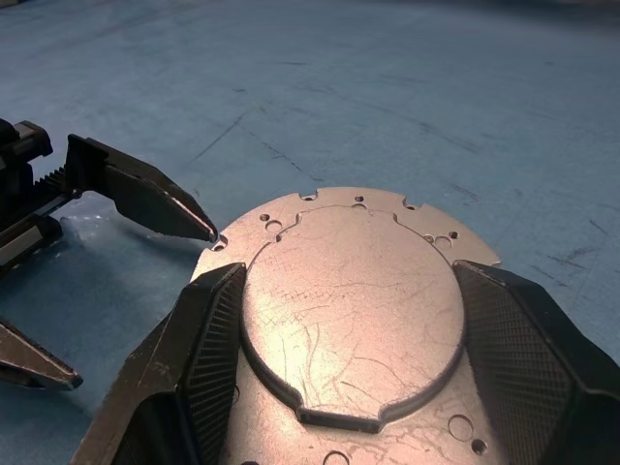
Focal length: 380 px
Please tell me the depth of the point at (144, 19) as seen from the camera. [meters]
about 0.465 meters
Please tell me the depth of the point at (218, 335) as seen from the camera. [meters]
about 0.081 meters
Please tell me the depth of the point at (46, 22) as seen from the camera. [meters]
about 0.492 meters
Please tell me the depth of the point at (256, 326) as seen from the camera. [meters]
about 0.094 meters
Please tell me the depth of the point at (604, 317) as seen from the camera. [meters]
about 0.139 meters
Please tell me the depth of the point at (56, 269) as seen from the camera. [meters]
about 0.174 meters
